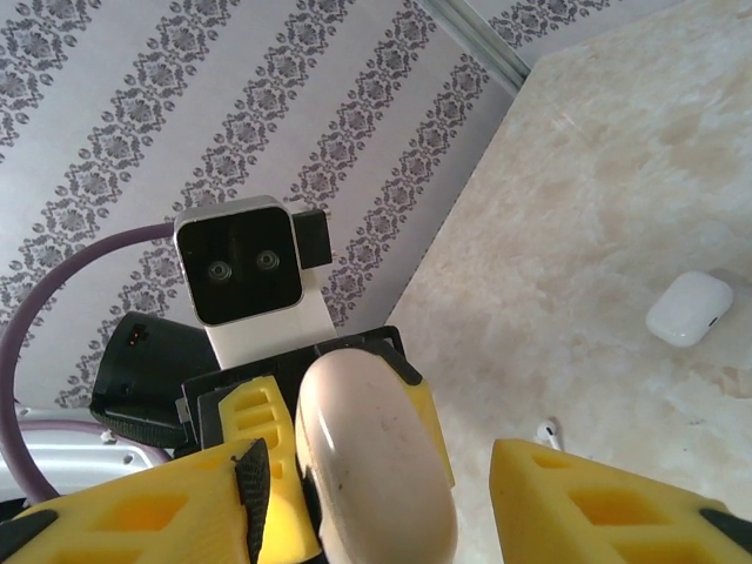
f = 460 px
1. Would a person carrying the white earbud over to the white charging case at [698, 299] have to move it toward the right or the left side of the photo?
Right.
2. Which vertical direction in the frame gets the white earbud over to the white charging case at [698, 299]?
Up.
